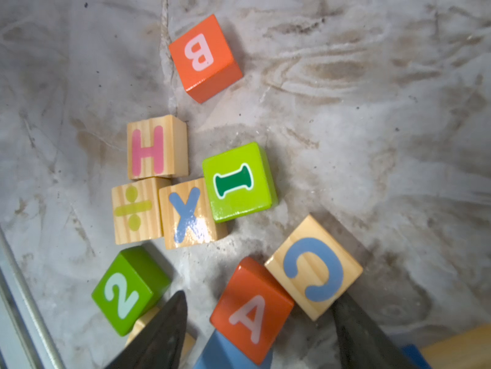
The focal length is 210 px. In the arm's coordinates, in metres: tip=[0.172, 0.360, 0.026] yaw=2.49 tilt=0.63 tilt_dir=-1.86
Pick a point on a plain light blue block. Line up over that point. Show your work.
Plain light blue block: pixel (220, 355)
Going straight down, the gripper lands at: (261, 301)
Offset right in the picture: about -0.019 m
Offset up in the picture: about -0.023 m
Picture right, in the arm's axes = (cos(yaw), sin(yaw)) = (cos(2.49), sin(2.49)) = (-0.795, 0.606)
Picture up, in the arm's axes = (-sin(yaw), cos(yaw)) = (-0.606, -0.795)
Move = offset right * picture right + offset up * picture up = -0.019 * (-0.795, 0.606) + (-0.023) * (-0.606, -0.795) = (0.029, 0.007) m
New position = tip + move = (0.172, 0.360) + (0.029, 0.007) = (0.201, 0.367) m
Distance to move = sqrt(0.029^2 + 0.007^2) = 0.030 m
Lined up to begin with (within 0.02 m)? 0.030 >= 0.02, so no
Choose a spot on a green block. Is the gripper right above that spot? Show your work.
Green block: pixel (134, 282)
Going straight down, the gripper lands at: (261, 301)
Offset right in the picture: about -0.066 m
Offset up in the picture: about 0.004 m
Picture right, in the arm's axes = (cos(yaw), sin(yaw)) = (cos(2.49), sin(2.49)) = (-0.795, 0.606)
Picture up, in the arm's axes = (-sin(yaw), cos(yaw)) = (-0.606, -0.795)
Move = offset right * picture right + offset up * picture up = -0.066 * (-0.795, 0.606) + 0.004 * (-0.606, -0.795) = (0.050, -0.043) m
New position = tip + move = (0.172, 0.360) + (0.050, -0.043) = (0.222, 0.317) m
Distance to move = sqrt(0.050^2 + (-0.043)^2) = 0.066 m
Lined up (within 0.02 m)? 0.066 >= 0.02, so no
